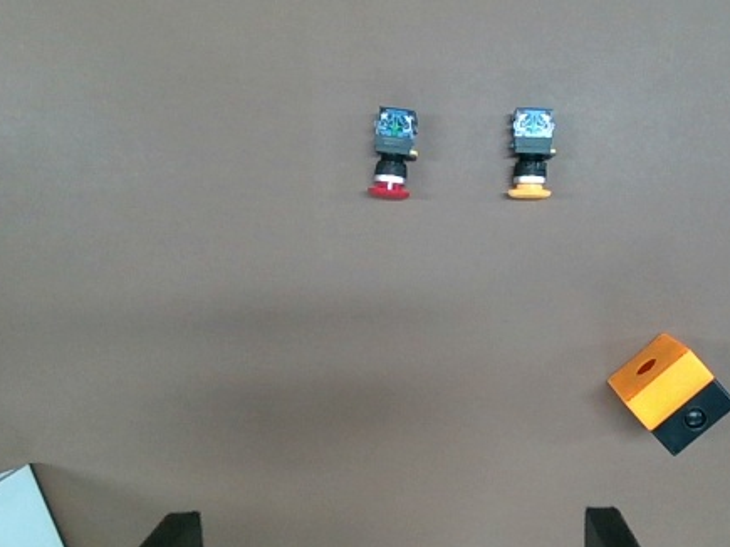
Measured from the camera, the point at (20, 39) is 25.4 inches away.
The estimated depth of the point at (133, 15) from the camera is 24.7 inches.
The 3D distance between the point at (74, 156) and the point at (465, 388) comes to 17.2 inches.
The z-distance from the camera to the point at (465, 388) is 24.6 inches.
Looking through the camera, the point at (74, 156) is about 25.7 inches away.
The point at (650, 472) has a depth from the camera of 23.9 inches.
